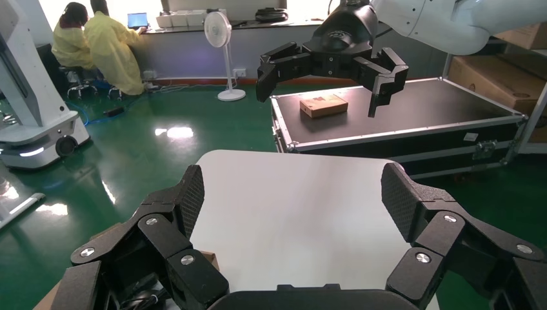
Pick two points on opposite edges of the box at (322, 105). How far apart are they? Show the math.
Physical size ≈ 28.9 cm
Edges: (301, 109), (347, 102)
Apparent size = √((347 - 301)² + (109 - 102)²) = 47 px
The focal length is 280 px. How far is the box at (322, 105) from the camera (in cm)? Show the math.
Depth = focal length × physical size / apparent size = 280 × 28.9 / 47 = 172.2 cm
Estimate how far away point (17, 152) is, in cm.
222.4
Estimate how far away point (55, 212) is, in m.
1.87
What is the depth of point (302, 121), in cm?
162.4
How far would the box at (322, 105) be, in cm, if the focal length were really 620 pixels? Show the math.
Depth = focal length × physical size / apparent size = 620 × 28.9 / 47 = 381.2 cm
